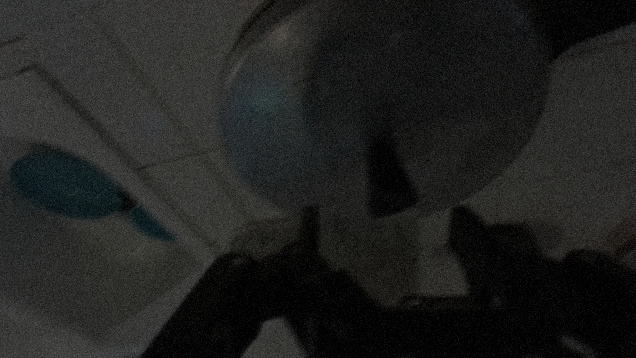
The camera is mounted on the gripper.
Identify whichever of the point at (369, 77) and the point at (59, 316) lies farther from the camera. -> point at (59, 316)
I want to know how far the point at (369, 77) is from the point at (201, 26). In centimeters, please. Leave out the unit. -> 11
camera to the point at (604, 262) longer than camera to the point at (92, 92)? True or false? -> false
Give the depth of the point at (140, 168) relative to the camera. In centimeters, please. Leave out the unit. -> 29
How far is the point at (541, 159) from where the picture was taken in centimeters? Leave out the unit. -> 28
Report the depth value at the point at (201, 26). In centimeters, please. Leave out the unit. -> 21
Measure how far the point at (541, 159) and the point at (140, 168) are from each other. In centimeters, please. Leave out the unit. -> 32
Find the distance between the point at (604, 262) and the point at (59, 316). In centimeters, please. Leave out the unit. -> 73
